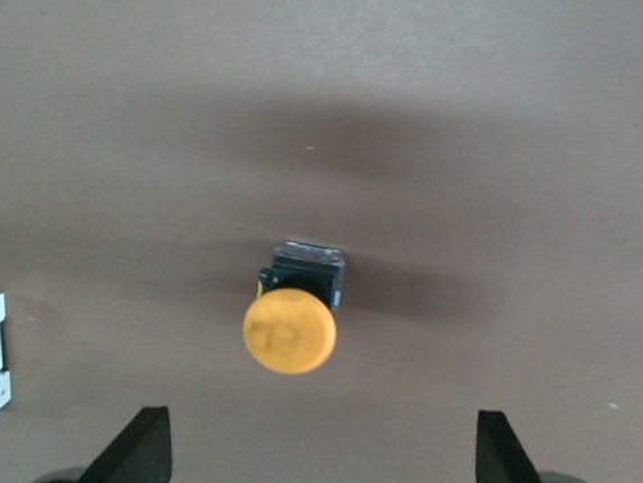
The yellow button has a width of 38mm.
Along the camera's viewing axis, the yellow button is 216mm out.
